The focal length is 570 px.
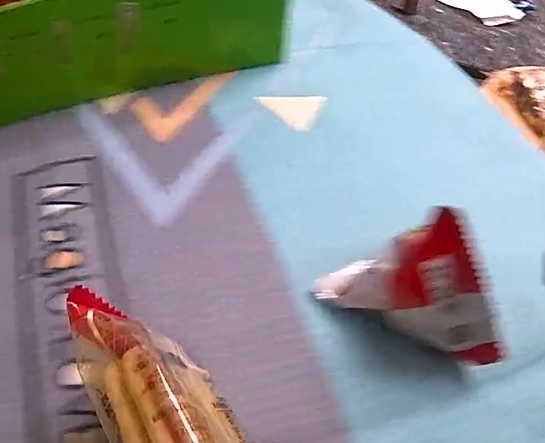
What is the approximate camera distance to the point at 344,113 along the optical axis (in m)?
0.307

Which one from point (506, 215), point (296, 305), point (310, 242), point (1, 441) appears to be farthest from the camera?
point (506, 215)

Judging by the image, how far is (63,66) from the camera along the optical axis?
0.903ft

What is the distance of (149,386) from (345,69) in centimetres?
25.9

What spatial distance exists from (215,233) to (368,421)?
10.0cm

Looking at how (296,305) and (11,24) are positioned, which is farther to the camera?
(11,24)

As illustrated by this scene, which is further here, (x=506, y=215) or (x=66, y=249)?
(x=506, y=215)

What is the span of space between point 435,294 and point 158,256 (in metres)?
0.109

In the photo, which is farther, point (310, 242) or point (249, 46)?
point (249, 46)

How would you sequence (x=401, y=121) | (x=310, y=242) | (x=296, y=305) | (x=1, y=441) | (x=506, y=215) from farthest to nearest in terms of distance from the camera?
(x=401, y=121) → (x=506, y=215) → (x=310, y=242) → (x=296, y=305) → (x=1, y=441)

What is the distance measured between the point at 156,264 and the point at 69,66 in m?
0.129

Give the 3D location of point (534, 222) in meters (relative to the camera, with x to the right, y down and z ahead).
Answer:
(0.132, -0.004, 0.264)

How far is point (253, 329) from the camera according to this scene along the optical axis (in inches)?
8.01

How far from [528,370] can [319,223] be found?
0.107 metres

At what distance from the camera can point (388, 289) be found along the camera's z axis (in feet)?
0.637

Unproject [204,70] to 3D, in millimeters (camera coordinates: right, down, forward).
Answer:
(-37, -88, 319)

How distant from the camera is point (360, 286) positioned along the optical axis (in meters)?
0.202

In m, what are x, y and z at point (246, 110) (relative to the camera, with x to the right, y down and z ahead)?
(-0.013, -0.060, 0.300)

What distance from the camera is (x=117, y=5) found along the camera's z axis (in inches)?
10.50

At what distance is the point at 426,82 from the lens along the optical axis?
13.59 inches

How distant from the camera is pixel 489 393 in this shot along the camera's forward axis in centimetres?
19.3

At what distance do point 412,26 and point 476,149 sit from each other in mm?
595

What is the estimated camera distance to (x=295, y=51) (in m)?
0.352
